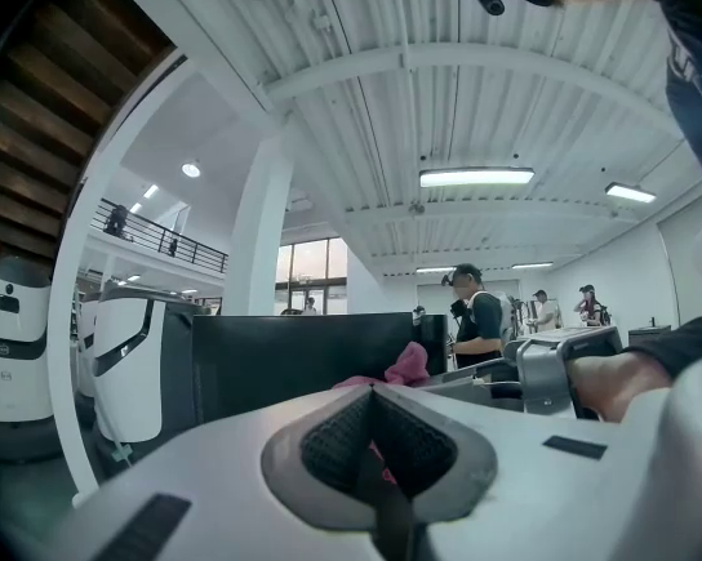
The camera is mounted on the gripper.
distance from camera to the point at [271, 129]?
=> 4.4 ft
distance from camera to the point at [258, 366]?
=> 0.8 ft
distance from camera to the point at [285, 128]?
=> 4.5 ft
distance from camera to the point at [324, 160]?
=> 6.6 ft
distance from camera to the point at [444, 188]?
=> 7.6 ft
distance from camera to the point at [334, 204]?
=> 8.3 ft
What is the distance between the camera and the point at [346, 232]?
=> 10.3 ft
Work out how far the point at [444, 188] is from the point at [258, 366].
=> 9.3 ft
